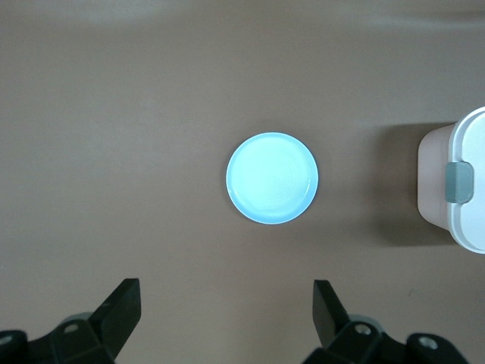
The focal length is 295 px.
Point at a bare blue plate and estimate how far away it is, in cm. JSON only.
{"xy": [272, 178], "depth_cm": 60.8}
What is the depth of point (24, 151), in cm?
60.4
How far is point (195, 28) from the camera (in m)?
0.588
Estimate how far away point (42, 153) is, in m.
0.605
